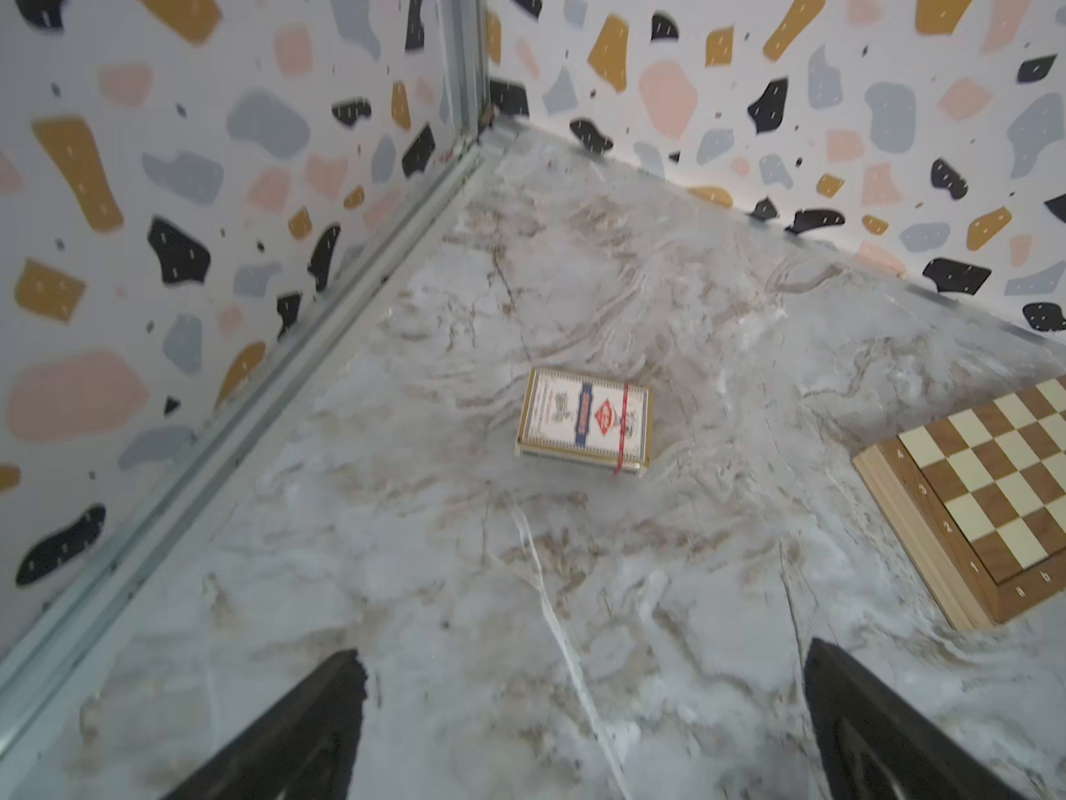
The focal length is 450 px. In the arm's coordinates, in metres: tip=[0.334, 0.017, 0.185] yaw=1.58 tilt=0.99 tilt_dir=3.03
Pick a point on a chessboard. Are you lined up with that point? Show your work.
Chessboard: at (1023, 490)
Where the gripper would land if lowered straight down: (530, 679)
Offset right in the picture ≈ 0.341 m
Offset up in the picture ≈ 0.108 m
Picture right, in the arm's axes = (cos(yaw), sin(yaw)) = (cos(1.58), sin(1.58)) = (-0.009, 1.000)
Picture up, in the arm's axes = (-sin(yaw), cos(yaw)) = (-1.000, -0.009)
Move = offset right · picture right + offset up · picture up = 0.341 · (-0.009, 1.000) + 0.108 · (-1.000, -0.009) = (-0.111, 0.340) m
New position = tip + move = (0.334, 0.017) + (-0.111, 0.340) = (0.223, 0.357) m
Length of the move = √((-0.111)² + 0.340²) = 0.358 m
Lined up (within 0.02 m)? 0.358 ≥ 0.02, so no
